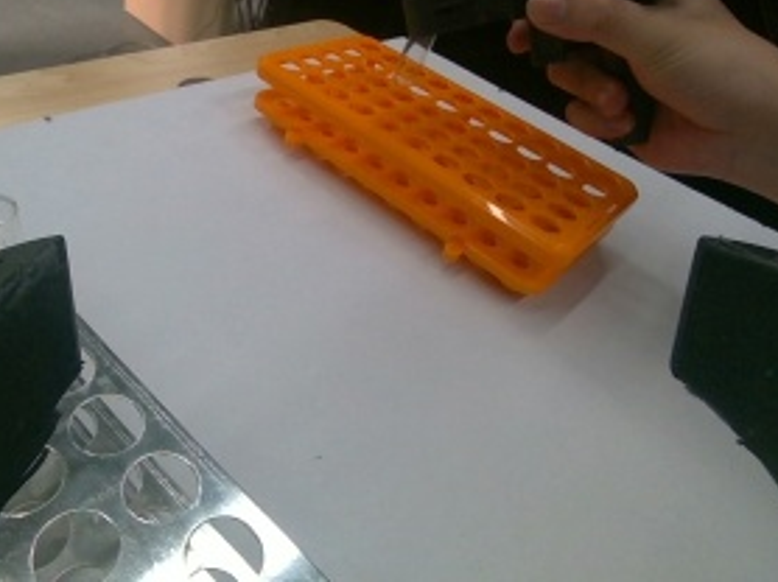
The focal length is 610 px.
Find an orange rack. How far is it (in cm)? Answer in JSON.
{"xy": [502, 191], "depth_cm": 34.7}
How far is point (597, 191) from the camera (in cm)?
37.4
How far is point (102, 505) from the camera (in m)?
0.146
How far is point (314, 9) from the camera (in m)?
1.467
